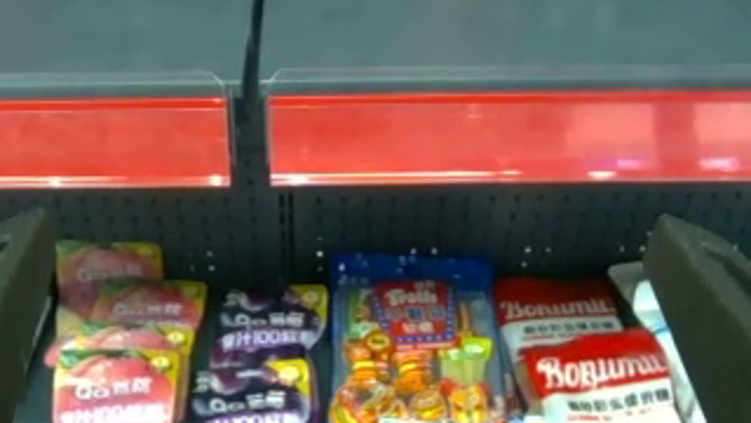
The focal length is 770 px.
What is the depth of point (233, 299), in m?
0.792
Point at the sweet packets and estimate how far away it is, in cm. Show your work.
Position in the image: (416, 356)
Endpoints: (331, 359), (503, 364)
Apparent span = √((503 - 331)² + (364 - 359)²) = 172 px
Actual span ≈ 15.7 cm
Distance = focal length · actual span / apparent span = 770 · 15.7 / 172 = 70.3 cm
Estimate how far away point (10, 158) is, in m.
0.354
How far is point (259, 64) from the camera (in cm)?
36.0
